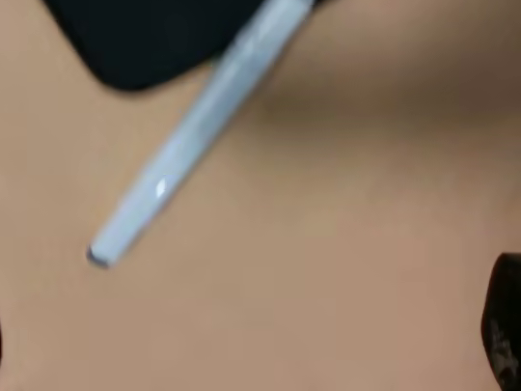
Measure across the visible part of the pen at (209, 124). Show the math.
True size ~ 1.7 cm
Opposite edges: (189, 110), (220, 133)
Size in pixels = sqrt((220 - 189)**2 + (133 - 110)**2) = 39 px
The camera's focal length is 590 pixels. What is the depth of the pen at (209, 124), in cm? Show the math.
Distance from the camera = focal length * true size / size in pixels = 590 * 1.7 / 39 = 25.7 cm
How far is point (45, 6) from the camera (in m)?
0.24
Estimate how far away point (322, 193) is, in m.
0.27
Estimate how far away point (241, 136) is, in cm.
26.0
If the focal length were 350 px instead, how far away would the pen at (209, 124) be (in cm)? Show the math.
Distance from the camera = focal length * true size / size in pixels = 350 * 1.7 / 39 = 15.3 cm
